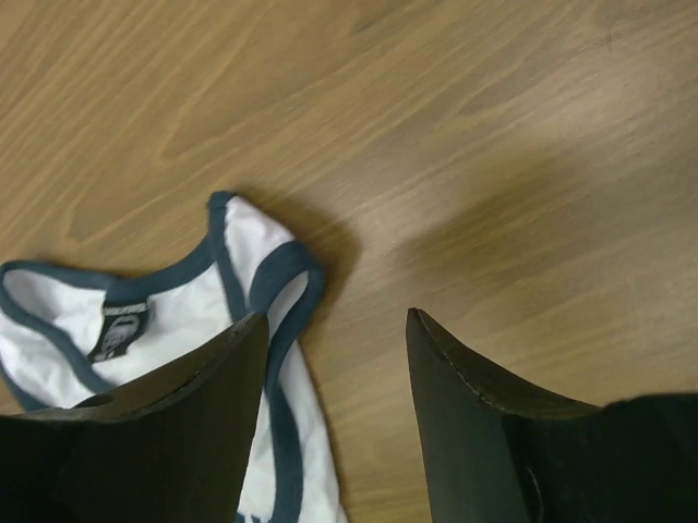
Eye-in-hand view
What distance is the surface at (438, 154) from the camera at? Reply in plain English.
The range from the camera to the surface at (438, 154) is 19.0 cm.
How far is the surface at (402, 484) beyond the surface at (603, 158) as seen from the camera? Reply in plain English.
The distance from the camera to the surface at (402, 484) minus the distance to the surface at (603, 158) comes out to 7.4 cm.
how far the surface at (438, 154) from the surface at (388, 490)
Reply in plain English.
The straight-line distance between the surface at (438, 154) and the surface at (388, 490) is 18.8 cm.
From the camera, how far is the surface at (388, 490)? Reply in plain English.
From the viewpoint of this photo, the surface at (388, 490) is 24.5 cm away.
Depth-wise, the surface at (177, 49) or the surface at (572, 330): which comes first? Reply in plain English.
For the surface at (177, 49) versus the surface at (572, 330), closer to the camera is the surface at (572, 330).
